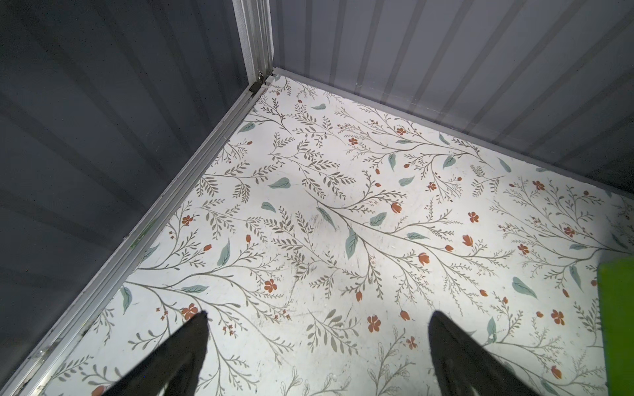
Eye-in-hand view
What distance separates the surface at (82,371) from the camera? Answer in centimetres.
21.8 cm
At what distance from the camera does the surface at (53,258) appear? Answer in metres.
0.248 m
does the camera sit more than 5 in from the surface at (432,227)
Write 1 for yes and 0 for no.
1
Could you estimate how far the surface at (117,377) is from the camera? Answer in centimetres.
21.8 cm
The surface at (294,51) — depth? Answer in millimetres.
445 mm
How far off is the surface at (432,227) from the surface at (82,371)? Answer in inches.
16.7 in
